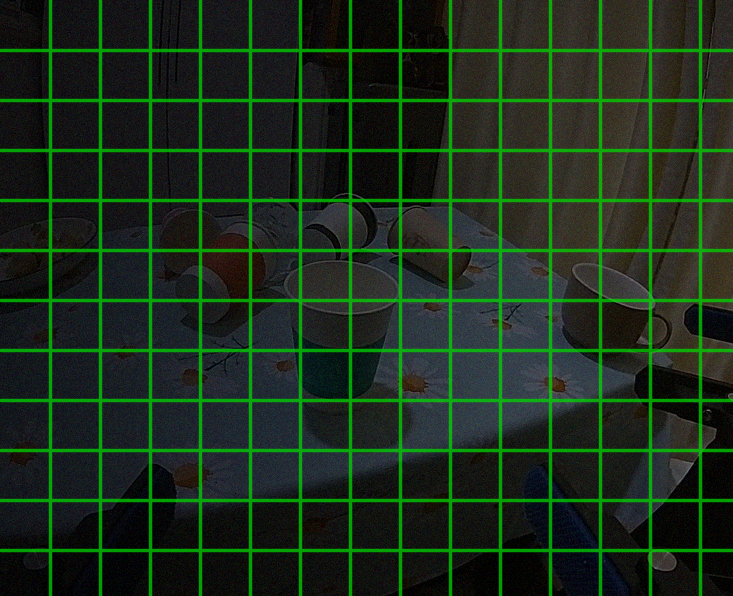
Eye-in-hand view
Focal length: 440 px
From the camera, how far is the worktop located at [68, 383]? 29.1 cm
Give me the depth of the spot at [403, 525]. 30.9 cm
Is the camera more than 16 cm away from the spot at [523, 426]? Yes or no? Yes
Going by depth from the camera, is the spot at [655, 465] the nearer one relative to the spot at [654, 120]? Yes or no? Yes
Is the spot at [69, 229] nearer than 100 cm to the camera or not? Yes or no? Yes
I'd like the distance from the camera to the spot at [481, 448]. 29.8 cm
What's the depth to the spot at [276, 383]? 32.7 cm
